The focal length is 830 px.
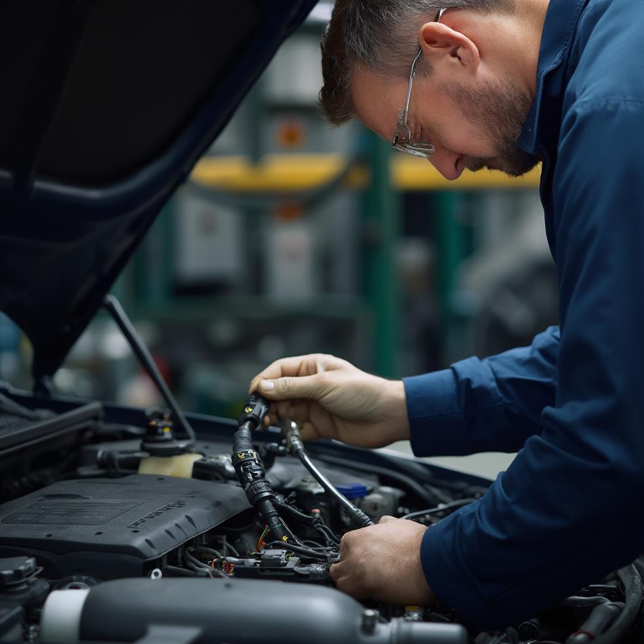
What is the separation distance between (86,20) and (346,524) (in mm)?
915

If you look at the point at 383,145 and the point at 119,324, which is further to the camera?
the point at 383,145

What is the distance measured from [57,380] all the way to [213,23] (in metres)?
3.37

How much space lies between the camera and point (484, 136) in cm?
125

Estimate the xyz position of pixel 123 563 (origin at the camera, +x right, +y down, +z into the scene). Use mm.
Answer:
(-246, 299, 1036)

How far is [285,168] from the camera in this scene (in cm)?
542

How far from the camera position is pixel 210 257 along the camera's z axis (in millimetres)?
5630

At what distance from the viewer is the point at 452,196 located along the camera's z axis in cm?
580

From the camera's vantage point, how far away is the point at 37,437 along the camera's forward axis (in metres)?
1.45

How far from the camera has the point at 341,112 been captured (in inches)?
56.9

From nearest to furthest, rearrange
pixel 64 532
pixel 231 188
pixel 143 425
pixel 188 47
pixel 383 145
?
pixel 64 532 < pixel 188 47 < pixel 143 425 < pixel 383 145 < pixel 231 188

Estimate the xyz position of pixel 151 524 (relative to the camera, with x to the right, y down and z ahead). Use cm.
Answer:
(-23, 27, 112)

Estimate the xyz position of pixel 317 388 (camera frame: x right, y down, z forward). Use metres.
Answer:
(-0.01, 0.12, 1.51)

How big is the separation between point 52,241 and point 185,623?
0.95m

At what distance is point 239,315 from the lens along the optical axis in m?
4.99

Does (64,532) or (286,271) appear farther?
(286,271)

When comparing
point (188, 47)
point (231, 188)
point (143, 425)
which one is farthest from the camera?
point (231, 188)

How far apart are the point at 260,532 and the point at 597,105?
0.82 metres

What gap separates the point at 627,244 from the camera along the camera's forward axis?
0.89m

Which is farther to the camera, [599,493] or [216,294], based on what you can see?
[216,294]

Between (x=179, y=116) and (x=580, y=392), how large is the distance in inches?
39.7

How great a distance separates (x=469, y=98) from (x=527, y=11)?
0.15 metres

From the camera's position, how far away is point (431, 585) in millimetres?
1005
